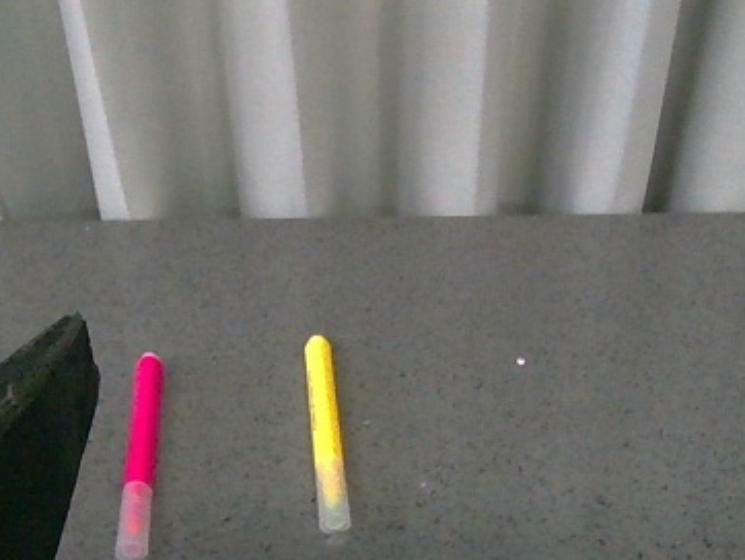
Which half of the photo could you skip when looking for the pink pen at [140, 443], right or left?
right
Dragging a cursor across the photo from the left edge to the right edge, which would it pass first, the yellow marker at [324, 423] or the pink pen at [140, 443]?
the pink pen
